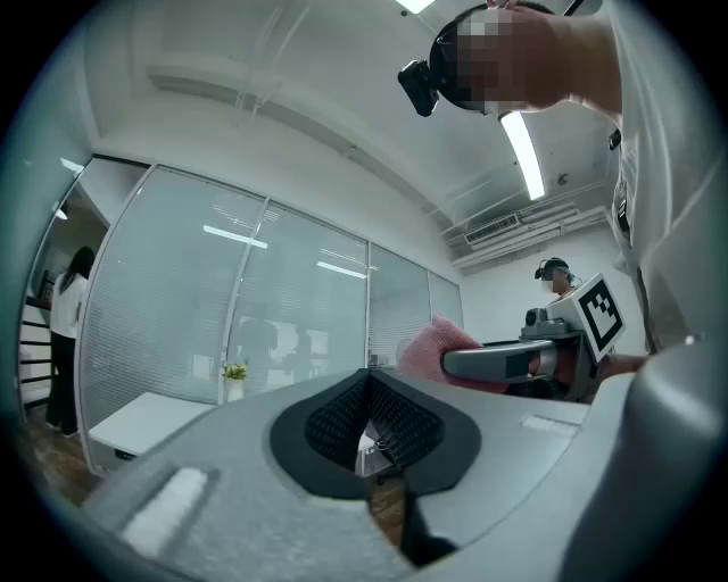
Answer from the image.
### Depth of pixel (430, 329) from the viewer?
0.17 meters

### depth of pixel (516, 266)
2.63 meters

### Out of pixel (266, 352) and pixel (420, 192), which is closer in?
pixel (266, 352)

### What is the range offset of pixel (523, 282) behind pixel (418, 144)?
0.70 meters

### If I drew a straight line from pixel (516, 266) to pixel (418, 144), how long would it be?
2.77 meters

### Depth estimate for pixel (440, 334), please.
0.16 meters

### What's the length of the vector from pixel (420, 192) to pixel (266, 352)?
2.83 meters

